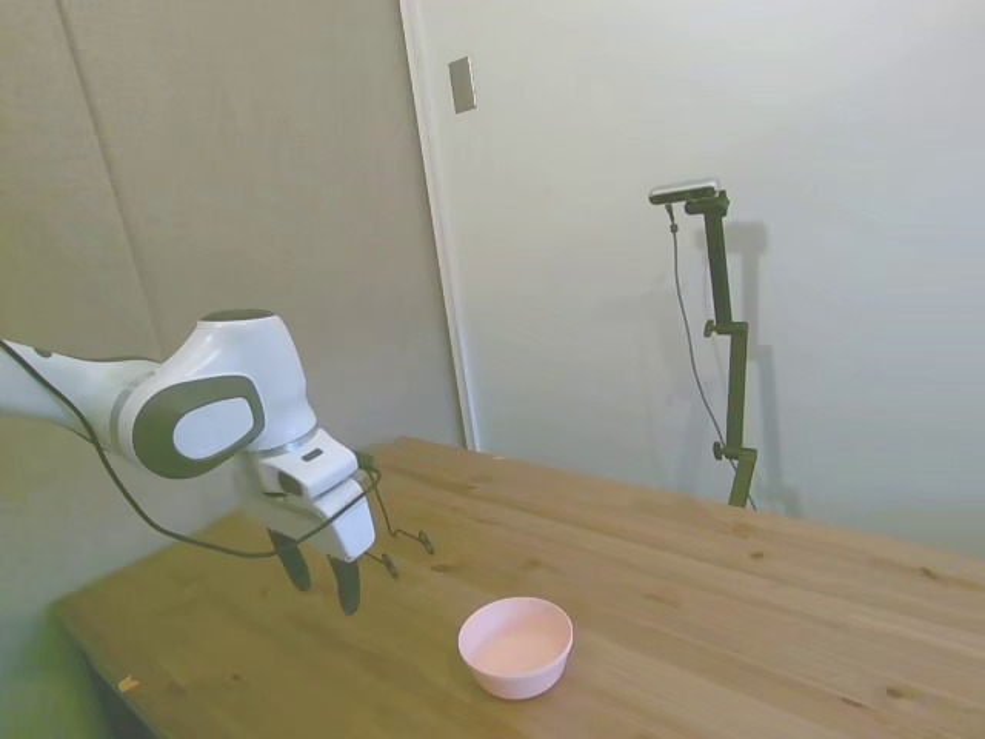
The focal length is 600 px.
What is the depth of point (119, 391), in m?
0.537
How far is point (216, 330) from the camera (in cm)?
55.3
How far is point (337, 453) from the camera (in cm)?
60.9
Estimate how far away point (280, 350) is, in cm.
58.3
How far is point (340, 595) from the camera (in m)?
0.657
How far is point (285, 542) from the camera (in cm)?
69.9
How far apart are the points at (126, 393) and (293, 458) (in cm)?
15.5
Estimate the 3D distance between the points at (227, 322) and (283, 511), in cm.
21.9
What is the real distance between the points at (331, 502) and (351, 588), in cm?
13.6
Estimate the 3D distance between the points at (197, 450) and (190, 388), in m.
0.053
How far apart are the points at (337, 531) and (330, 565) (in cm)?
8.2
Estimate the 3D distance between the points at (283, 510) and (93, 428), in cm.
19.6
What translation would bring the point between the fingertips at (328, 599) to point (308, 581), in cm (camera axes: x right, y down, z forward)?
-3.1, -1.3, 2.5
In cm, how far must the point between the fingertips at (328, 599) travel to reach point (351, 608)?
4.9
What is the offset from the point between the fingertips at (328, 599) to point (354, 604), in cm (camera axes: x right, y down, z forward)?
3.8, -0.7, -3.2
